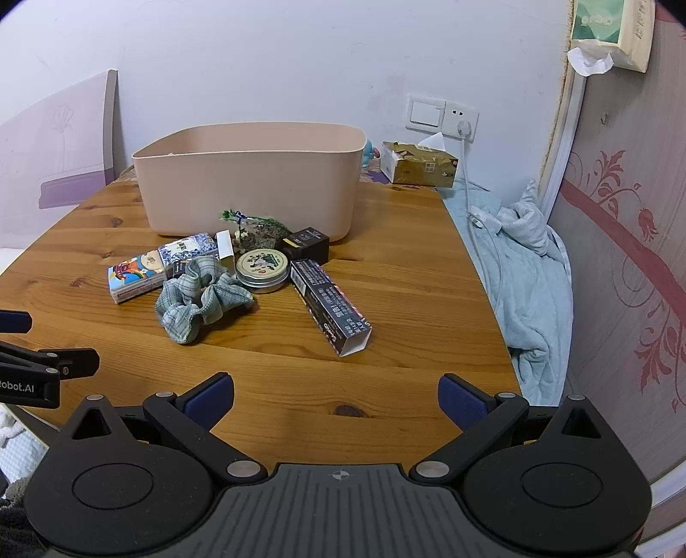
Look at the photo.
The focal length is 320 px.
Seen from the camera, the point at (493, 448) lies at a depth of 2.6 inches.
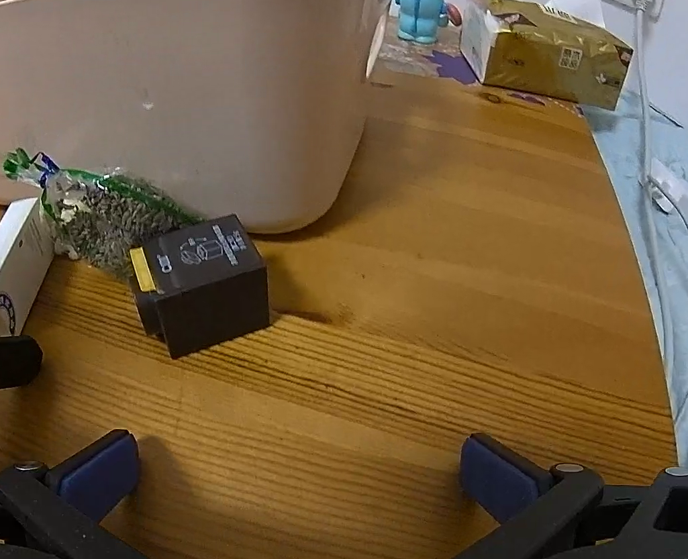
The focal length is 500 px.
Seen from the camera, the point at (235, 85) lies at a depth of 6.0 inches.
